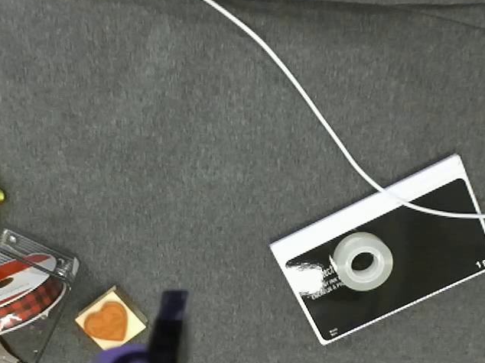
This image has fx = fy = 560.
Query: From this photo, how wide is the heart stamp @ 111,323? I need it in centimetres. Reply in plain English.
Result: The heart stamp @ 111,323 is approximately 5.4 centimeters in width.
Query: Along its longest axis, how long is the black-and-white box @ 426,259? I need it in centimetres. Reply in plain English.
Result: At its longest, the black-and-white box @ 426,259 measures roughly 19.5 centimeters.
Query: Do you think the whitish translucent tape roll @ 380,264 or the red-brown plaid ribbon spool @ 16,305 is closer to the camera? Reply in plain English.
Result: Comparing how far the whitish translucent tape roll @ 380,264 and the red-brown plaid ribbon spool @ 16,305 are from the camera, the nearer is the red-brown plaid ribbon spool.
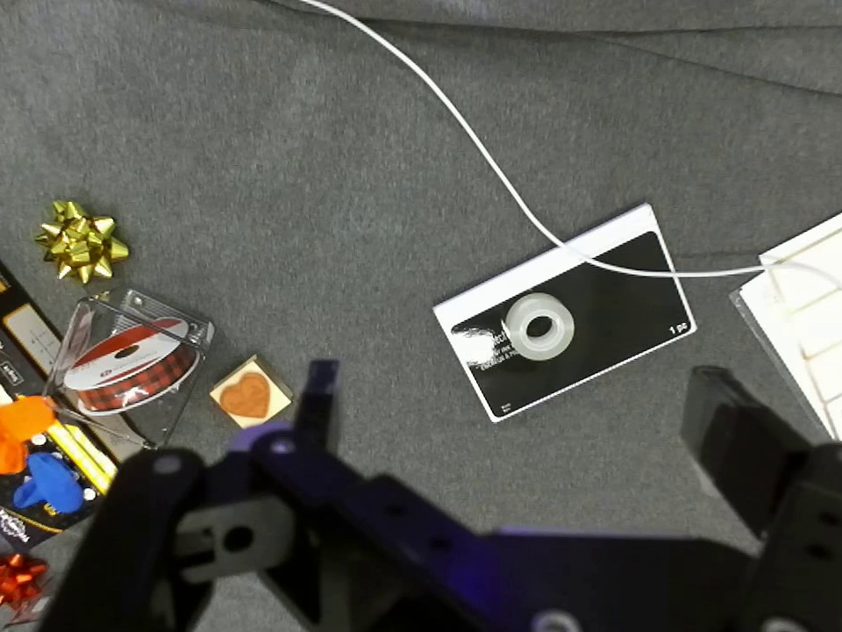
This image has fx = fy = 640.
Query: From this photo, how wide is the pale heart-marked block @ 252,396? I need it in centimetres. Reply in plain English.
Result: The pale heart-marked block @ 252,396 is approximately 5.3 centimeters in width.
